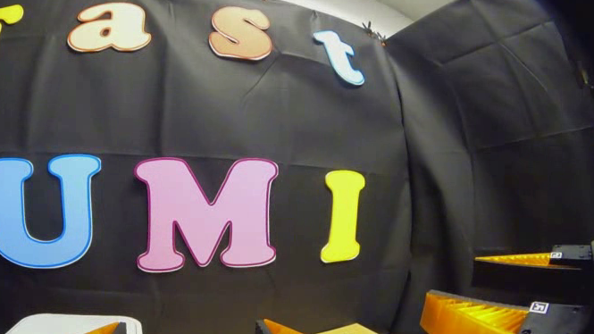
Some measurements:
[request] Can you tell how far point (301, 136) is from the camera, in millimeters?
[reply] I'd estimate 818 millimeters.
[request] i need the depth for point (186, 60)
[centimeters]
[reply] Maybe 69.7 centimeters.
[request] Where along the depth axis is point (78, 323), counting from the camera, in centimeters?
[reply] Around 27.0 centimeters.
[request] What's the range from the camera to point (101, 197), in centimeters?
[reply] 53.9 centimeters or so.
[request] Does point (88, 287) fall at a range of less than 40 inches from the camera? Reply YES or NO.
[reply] YES
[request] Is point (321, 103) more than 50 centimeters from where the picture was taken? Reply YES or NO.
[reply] YES
